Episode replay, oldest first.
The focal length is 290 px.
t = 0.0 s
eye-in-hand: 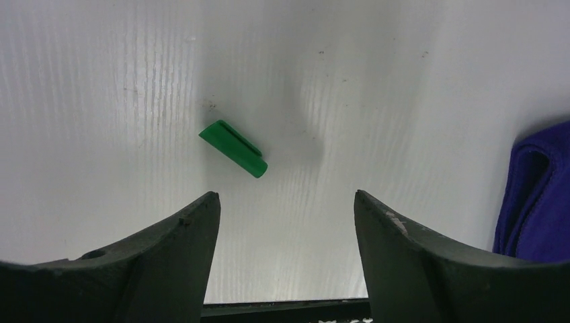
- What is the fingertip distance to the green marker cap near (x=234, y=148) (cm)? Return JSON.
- {"answer_cm": 4.2}
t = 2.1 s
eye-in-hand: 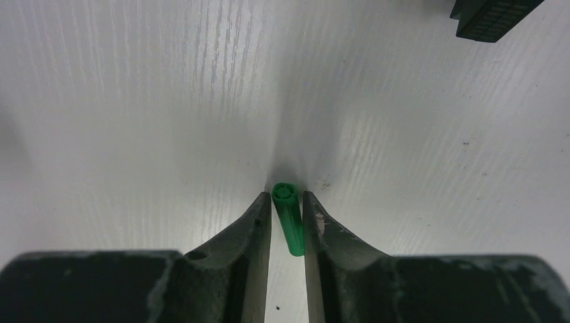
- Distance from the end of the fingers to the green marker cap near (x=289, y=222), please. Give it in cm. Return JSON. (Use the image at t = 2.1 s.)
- {"answer_cm": 1.2}
